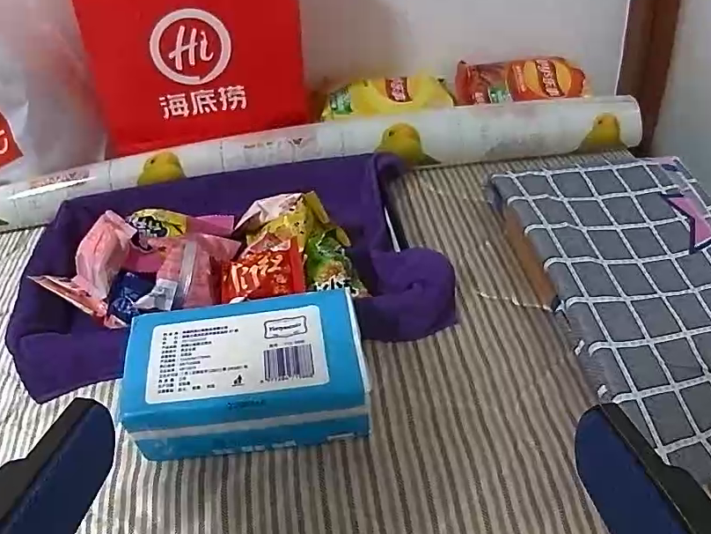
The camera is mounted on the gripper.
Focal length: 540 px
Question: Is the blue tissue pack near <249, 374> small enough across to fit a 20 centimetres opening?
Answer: yes

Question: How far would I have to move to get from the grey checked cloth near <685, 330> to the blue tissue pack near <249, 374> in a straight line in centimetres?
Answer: roughly 32.3 centimetres

